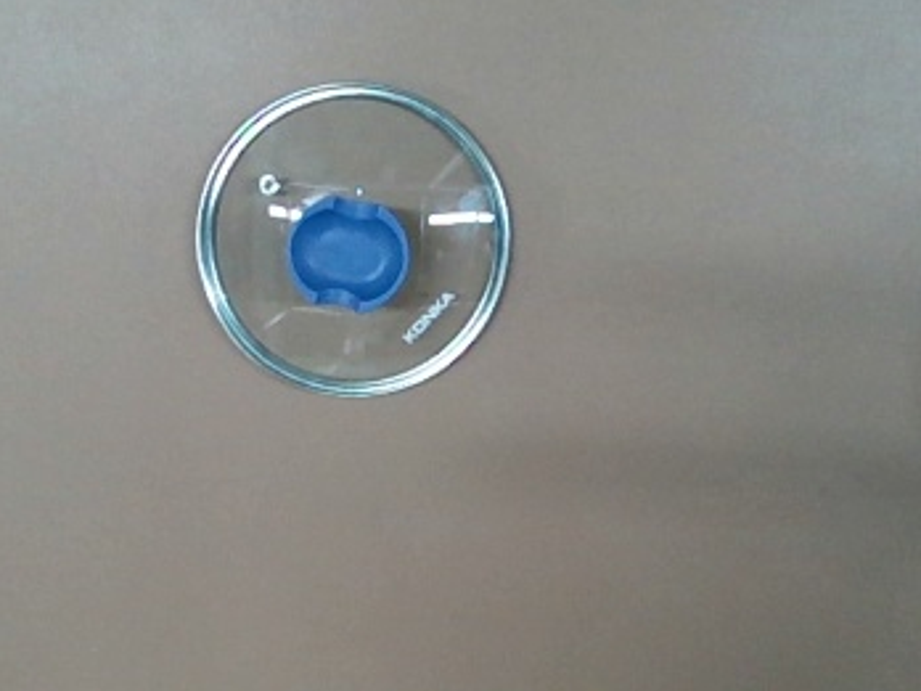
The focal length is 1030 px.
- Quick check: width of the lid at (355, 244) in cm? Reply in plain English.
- The lid at (355, 244) measures 17 cm across.
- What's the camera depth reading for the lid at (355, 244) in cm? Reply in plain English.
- In this image, the depth of the lid at (355, 244) is roughly 51 cm.
